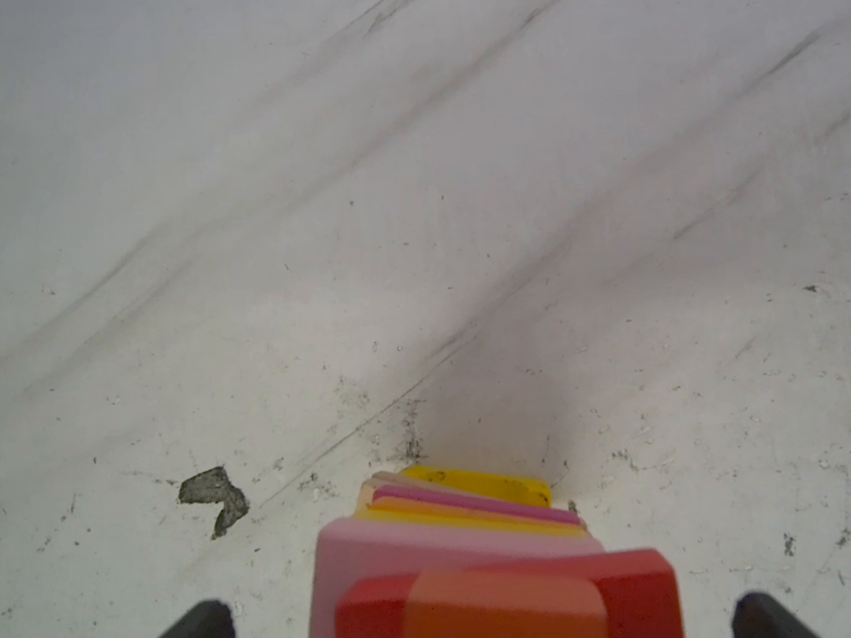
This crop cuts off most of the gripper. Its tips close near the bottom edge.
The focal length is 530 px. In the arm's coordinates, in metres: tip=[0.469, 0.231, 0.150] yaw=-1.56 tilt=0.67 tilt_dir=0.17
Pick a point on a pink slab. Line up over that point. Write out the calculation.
Pink slab: pixel (352, 558)
Spot straight below the gripper: (470, 624)
Error right in the image ≈ -0.026 m
Error up in the image ≈ 0.007 m
Image right, in the arm's axes = (cos(yaw), sin(yaw)) = (cos(-1.56), sin(-1.56)) = (0.011, -1.000)
Image up, in the arm's axes = (-sin(yaw), cos(yaw)) = (1.000, 0.011)
Move = error right × image right + error up × image up = -0.026 × (0.011, -1.000) + 0.007 × (1.000, 0.011) = (0.007, 0.026) m
Goal = tip + move = (0.469, 0.231) + (0.007, 0.026) = (0.476, 0.257) m
Distance to move = √(0.007² + 0.026²) = 0.027 m
Already lined up (within 0.02 m)? 0.027 ≥ 0.02, so no
